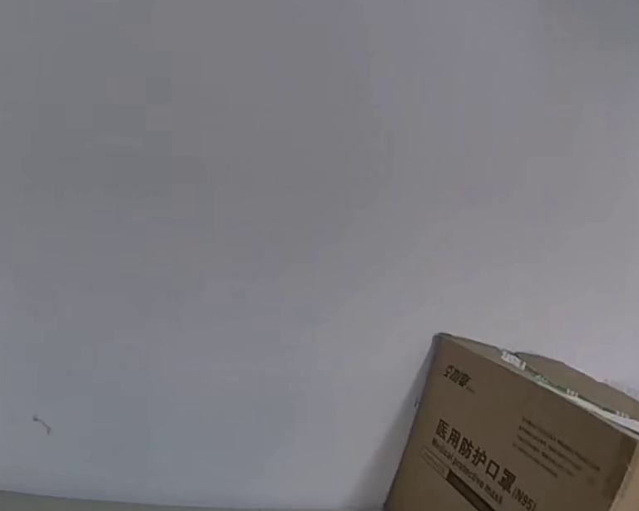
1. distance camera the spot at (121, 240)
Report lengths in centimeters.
87.5cm
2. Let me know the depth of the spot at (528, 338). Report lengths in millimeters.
1355mm
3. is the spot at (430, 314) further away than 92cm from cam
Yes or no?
Yes
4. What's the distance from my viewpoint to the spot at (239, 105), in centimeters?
95.3cm
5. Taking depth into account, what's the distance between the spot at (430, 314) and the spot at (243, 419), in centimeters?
53.1cm
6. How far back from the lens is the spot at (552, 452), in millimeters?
799mm
